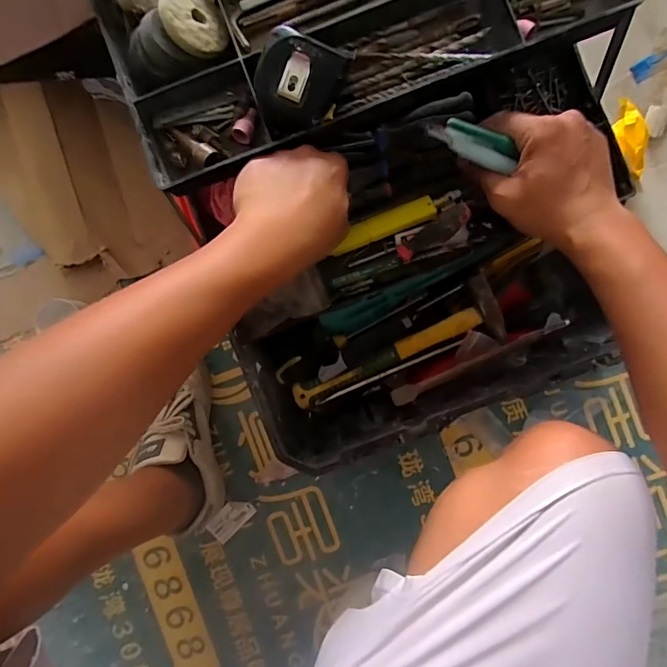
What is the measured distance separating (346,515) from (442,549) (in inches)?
12.71

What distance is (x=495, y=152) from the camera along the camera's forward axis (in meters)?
0.374

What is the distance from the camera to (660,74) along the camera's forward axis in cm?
58.9

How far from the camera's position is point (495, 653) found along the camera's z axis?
28.6 cm

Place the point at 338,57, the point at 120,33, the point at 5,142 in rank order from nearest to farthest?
the point at 338,57, the point at 120,33, the point at 5,142

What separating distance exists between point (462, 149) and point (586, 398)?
0.442m

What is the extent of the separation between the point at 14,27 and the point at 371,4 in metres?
0.327

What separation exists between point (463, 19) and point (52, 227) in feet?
1.853

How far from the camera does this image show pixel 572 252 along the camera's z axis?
349 mm

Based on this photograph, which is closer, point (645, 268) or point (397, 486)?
point (645, 268)

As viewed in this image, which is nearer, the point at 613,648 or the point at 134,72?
the point at 613,648

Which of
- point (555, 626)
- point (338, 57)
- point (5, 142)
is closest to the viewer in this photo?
point (555, 626)

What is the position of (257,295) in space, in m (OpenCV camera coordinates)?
(-0.055, -0.028, 0.315)

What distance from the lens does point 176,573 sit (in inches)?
25.67

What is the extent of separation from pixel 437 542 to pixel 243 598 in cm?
43.3

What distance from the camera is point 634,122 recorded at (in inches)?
20.49

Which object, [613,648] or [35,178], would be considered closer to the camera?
[613,648]

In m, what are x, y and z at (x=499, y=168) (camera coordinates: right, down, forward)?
(0.145, -0.144, 0.379)

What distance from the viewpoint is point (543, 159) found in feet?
1.140

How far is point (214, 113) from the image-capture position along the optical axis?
1.260 ft

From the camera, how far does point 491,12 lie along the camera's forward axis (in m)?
0.367

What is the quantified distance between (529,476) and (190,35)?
0.446 m

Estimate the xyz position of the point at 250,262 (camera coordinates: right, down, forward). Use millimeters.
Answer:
(-58, -50, 303)
